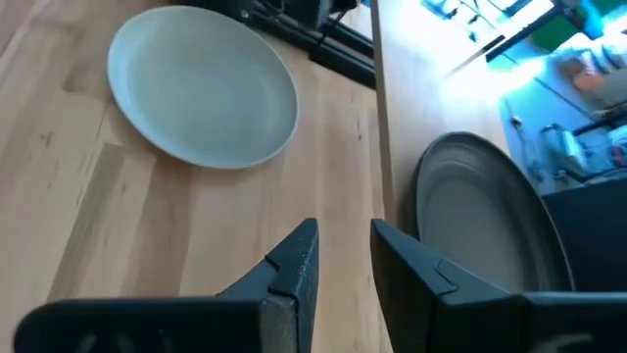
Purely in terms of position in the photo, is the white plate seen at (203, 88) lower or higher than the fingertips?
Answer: In the photo, the white plate seen at (203, 88) appears higher than the fingertips.
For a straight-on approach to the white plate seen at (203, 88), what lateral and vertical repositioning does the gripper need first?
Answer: Approximately 14.3 cm to the left and 2.3 cm up.
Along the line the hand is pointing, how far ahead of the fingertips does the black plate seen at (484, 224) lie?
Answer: 15.8 cm in the pointing direction.
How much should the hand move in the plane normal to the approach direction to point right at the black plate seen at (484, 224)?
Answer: The in-plane displacement from the gripper axis to the black plate seen at (484, 224) amounts to 13.8 cm to the right and 8.4 cm down.
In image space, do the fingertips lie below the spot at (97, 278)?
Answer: No.
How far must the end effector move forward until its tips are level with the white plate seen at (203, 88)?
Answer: That'd be 27.3 cm.
